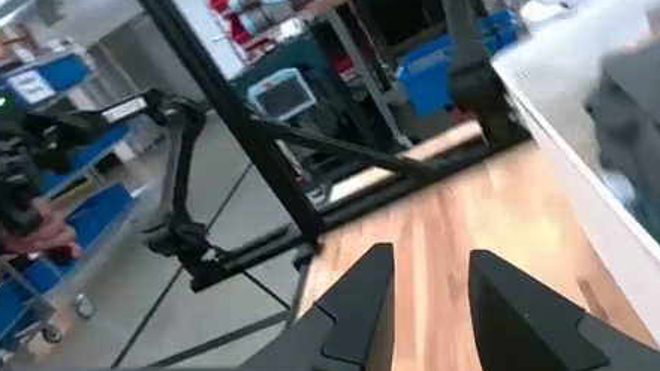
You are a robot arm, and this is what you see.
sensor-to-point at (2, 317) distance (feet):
11
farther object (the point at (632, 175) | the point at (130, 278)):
point at (130, 278)
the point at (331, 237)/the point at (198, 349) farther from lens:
point at (198, 349)
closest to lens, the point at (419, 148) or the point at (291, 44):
point at (419, 148)
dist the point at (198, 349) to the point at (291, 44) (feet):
5
